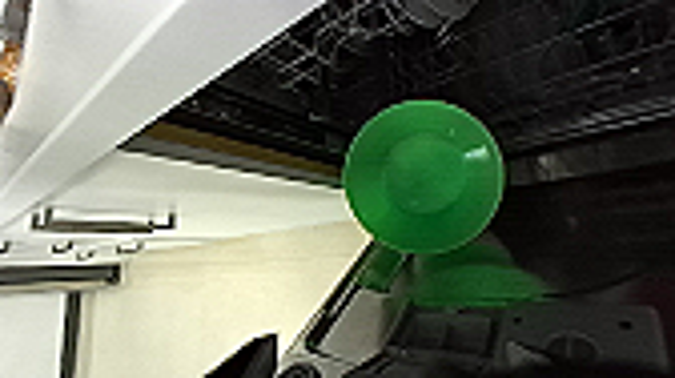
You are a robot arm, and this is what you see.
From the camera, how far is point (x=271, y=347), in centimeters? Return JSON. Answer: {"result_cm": 12.1}
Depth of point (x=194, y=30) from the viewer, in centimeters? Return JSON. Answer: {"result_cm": 17.2}
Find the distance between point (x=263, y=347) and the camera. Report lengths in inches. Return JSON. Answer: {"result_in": 4.5}
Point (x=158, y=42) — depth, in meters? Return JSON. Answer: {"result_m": 0.176}
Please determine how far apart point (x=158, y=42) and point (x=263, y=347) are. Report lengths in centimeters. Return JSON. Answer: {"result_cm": 15.0}
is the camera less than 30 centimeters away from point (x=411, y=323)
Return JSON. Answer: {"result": false}
